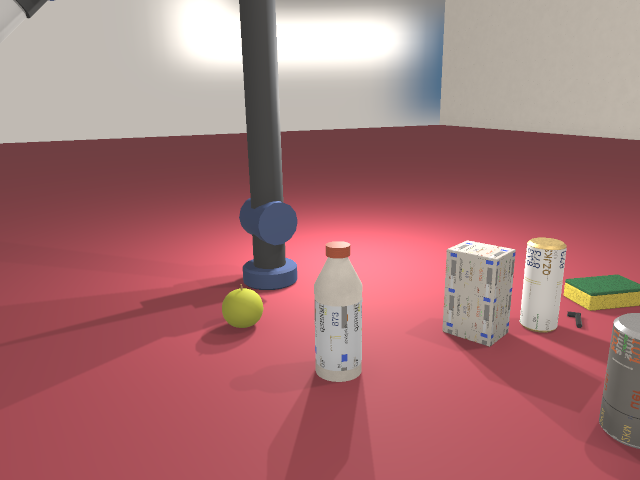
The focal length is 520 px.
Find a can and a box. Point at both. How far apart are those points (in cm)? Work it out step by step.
Can: at (542, 284), depth: about 74.8 cm
Box: at (478, 291), depth: about 72.3 cm
Difference in the image plane: about 10.0 cm
Depth difference = 74.8 - 72.3 = 2.5 cm
Straight-line distance = sqrt(difference in the image plane^2 + depth difference^2) = sqrt(10.0^2 + 2.5^2) = 10.3 cm
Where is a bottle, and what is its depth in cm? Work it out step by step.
Pixel: (338, 316)
Edge pixels: (338, 241), (338, 381)
Size in the image = 381 - 241 = 140 px
True size: about 17.5 cm
Depth = focal length * true size / size in the image = 520 * 17.5 / 140 = 65.0 cm
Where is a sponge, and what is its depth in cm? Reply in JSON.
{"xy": [603, 292], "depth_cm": 83.7}
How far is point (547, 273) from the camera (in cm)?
74.2
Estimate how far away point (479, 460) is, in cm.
50.5
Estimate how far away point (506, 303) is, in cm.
74.6
